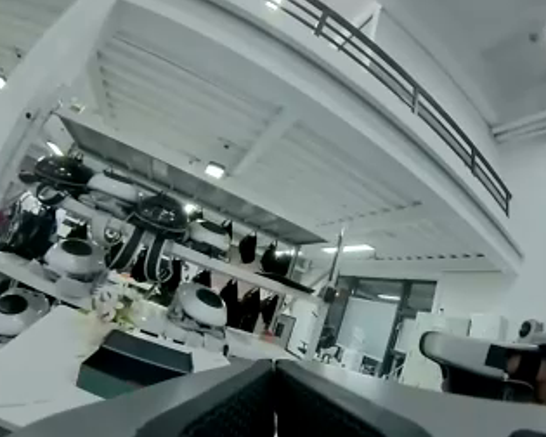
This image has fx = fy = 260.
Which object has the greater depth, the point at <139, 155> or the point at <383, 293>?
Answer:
The point at <383, 293>
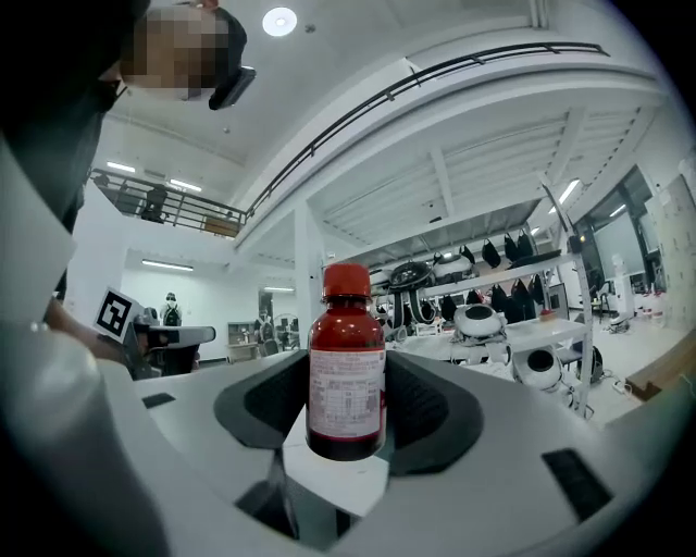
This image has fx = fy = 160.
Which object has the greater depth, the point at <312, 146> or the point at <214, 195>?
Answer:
The point at <214, 195>
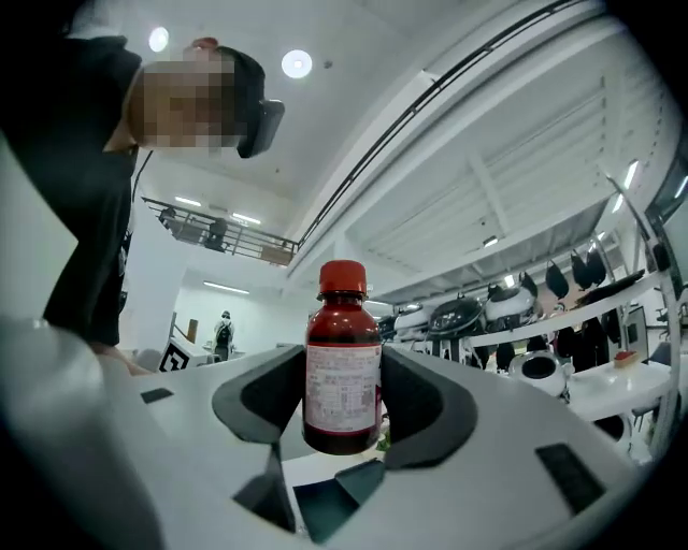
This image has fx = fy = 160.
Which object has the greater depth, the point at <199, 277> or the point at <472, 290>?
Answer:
The point at <199, 277>
